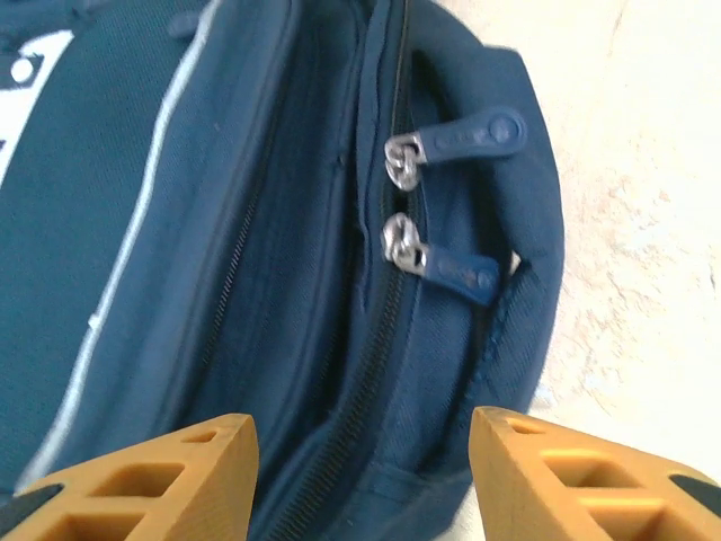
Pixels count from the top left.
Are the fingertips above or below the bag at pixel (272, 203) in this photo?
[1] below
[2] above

[1] below

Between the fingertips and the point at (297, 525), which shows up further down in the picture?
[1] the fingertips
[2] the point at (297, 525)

[2] the point at (297, 525)

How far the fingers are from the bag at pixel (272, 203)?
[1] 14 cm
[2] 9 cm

[2] 9 cm

